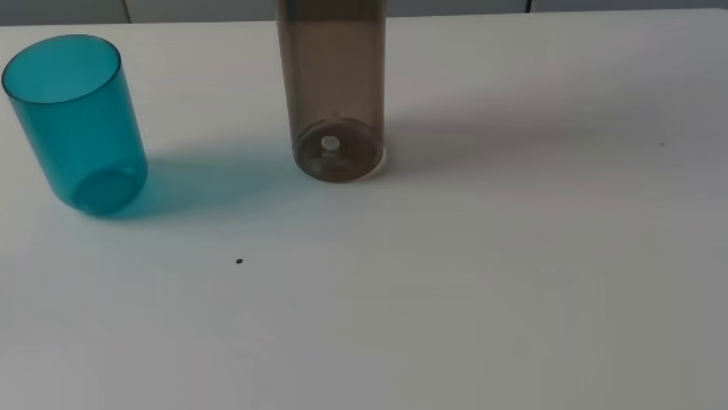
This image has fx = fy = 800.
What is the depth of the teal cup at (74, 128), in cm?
46.5
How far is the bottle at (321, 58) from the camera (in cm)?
46.7
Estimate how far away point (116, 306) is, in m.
0.48
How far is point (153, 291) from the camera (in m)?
0.48
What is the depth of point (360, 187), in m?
0.53
